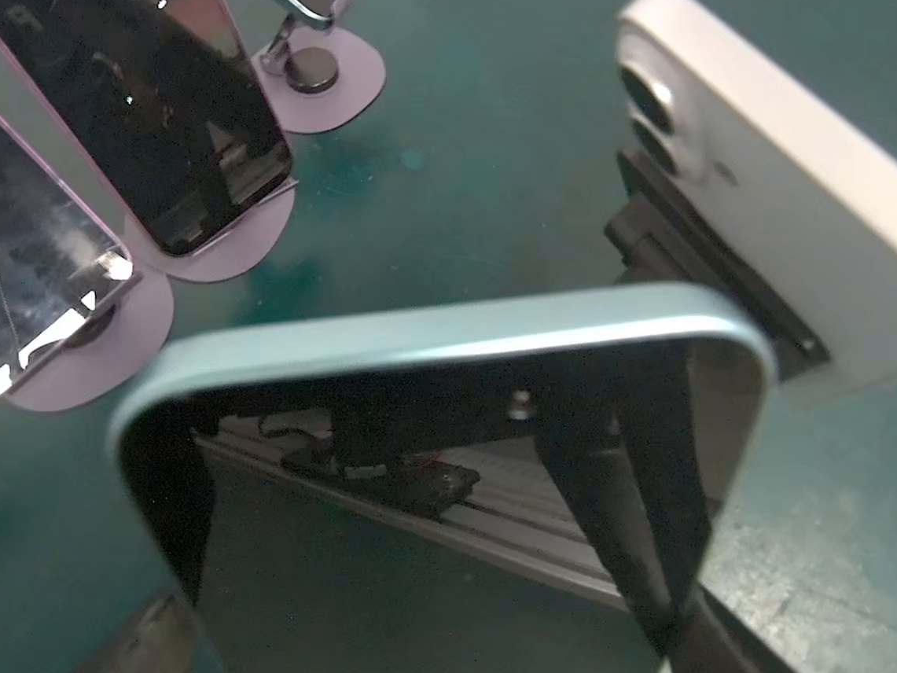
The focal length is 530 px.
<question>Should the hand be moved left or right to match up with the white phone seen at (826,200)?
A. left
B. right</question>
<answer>B</answer>
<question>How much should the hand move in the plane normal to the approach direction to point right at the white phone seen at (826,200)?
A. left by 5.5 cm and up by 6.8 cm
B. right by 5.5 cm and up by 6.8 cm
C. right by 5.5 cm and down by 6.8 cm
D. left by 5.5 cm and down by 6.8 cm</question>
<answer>B</answer>
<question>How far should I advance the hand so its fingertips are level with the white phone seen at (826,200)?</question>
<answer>0.8 cm</answer>
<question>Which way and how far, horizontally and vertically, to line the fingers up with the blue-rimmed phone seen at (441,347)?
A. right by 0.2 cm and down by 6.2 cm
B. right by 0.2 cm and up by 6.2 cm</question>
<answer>B</answer>
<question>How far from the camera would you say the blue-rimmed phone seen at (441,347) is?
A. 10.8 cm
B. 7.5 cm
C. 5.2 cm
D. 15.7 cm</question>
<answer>C</answer>
